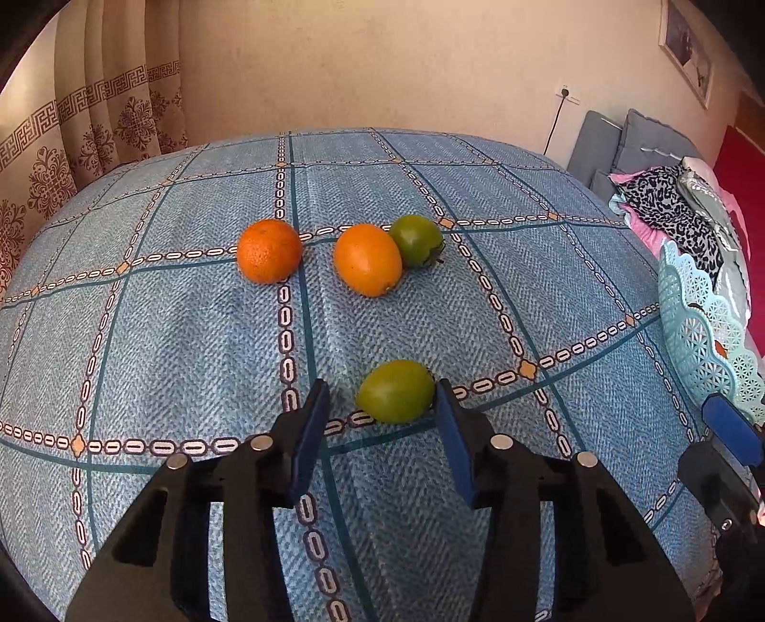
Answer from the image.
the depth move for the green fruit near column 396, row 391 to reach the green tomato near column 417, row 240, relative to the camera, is farther
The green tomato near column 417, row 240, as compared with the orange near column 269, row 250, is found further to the right in the image.
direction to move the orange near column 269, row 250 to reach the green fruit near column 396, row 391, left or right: right
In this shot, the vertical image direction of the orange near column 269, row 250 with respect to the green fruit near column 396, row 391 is up.
